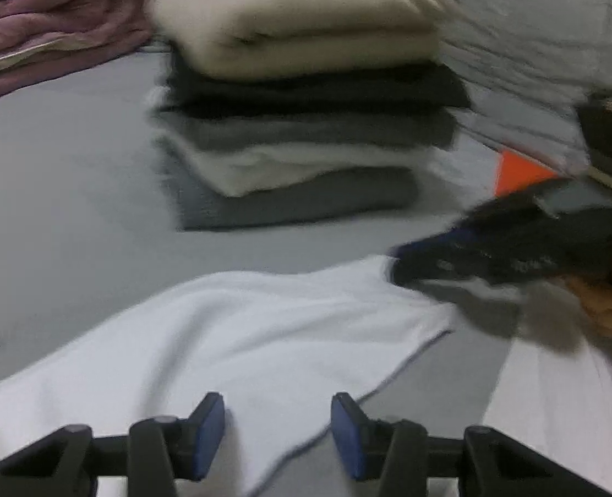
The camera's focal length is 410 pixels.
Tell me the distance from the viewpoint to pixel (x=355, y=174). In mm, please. Approximately 315 mm.
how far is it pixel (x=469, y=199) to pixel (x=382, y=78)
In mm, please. roughly 187 mm
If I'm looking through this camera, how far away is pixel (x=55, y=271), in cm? Roughly 22 cm.
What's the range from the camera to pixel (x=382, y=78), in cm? Roughly 28 cm.
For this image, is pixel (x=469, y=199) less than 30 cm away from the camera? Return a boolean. False
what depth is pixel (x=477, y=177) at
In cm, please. Approximately 46 cm.
